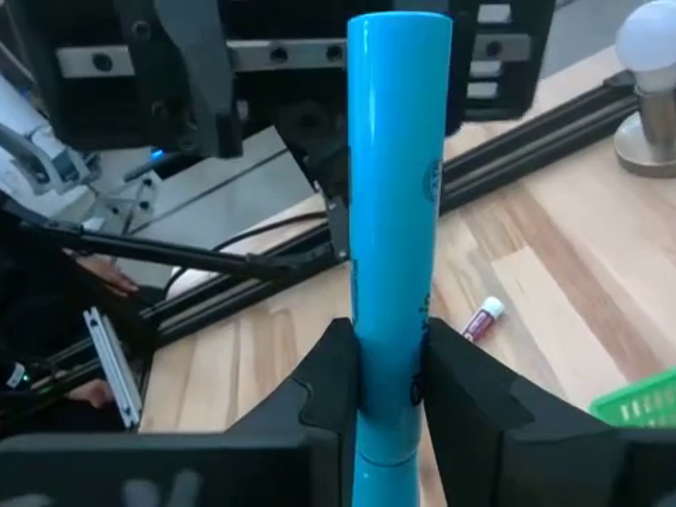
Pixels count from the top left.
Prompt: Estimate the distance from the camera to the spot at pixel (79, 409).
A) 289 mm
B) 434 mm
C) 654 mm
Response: C

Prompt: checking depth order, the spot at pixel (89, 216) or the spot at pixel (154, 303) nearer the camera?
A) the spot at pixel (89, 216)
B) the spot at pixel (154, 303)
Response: B

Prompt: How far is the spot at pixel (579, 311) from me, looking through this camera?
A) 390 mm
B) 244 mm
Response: A

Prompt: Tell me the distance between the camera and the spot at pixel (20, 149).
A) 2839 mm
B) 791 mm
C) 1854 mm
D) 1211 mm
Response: A

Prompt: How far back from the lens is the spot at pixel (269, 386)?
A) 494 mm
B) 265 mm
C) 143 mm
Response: A

